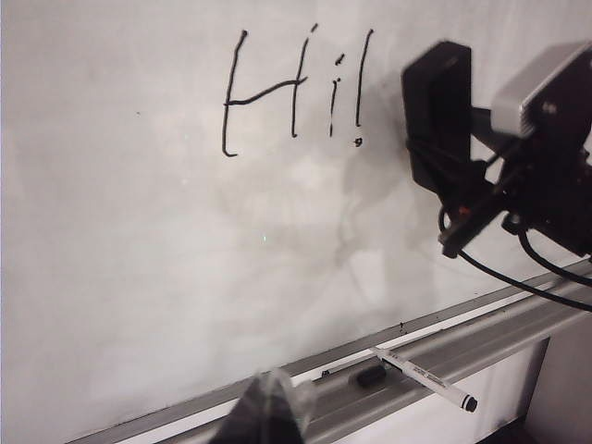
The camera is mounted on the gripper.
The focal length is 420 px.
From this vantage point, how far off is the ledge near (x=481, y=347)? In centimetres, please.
52.1 centimeters
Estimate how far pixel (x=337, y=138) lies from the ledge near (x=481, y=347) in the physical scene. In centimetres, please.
33.2 centimeters
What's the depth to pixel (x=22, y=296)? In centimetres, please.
29.3 centimeters
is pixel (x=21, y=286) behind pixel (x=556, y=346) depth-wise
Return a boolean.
False
